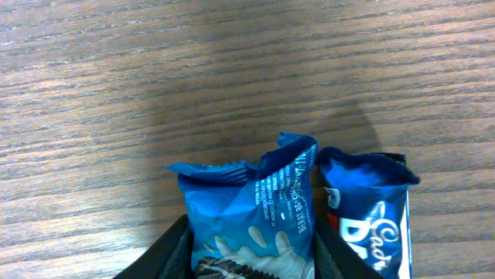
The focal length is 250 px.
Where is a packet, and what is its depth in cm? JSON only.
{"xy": [250, 198], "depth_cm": 7.4}
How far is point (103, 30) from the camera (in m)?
0.108
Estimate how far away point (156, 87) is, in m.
0.109
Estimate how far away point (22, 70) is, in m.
0.108
